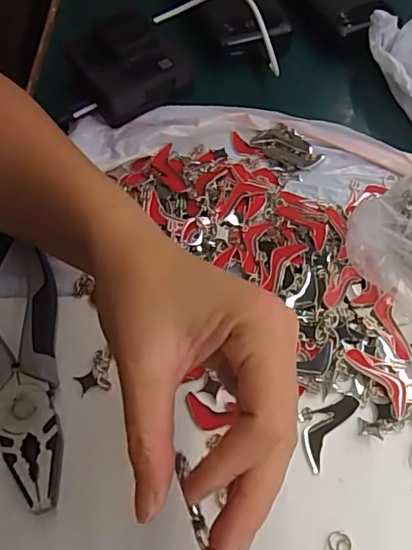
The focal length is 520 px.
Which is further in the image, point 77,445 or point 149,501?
point 77,445

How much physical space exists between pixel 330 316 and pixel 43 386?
0.560 ft

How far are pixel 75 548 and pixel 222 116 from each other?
0.30 m

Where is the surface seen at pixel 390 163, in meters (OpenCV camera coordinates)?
(0.144, -0.087, 0.382)

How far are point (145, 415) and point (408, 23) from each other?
1.292 ft

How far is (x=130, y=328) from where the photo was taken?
0.21m

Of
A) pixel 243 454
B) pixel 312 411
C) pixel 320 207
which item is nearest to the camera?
pixel 243 454

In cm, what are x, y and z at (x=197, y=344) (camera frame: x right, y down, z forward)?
(-0.2, 2.6, 20.3)

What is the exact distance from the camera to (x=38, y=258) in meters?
0.34

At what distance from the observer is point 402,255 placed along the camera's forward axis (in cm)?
33.7

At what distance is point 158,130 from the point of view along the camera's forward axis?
1.263 ft

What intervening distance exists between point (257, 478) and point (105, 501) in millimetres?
143

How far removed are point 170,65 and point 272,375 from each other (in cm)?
29.2

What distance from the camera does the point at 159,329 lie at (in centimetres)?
20.5

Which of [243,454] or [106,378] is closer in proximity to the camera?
[243,454]

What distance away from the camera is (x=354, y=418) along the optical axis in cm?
29.6

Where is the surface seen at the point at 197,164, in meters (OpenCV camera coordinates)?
(-0.005, -0.083, 0.384)

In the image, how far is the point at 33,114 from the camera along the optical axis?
0.31 meters

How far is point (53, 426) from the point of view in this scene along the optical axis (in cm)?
28.8

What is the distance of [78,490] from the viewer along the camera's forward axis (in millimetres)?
306

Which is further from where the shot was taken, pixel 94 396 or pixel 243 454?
pixel 94 396

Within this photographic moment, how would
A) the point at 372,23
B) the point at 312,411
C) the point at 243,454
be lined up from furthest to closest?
the point at 372,23 → the point at 312,411 → the point at 243,454

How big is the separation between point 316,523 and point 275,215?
7.62 inches
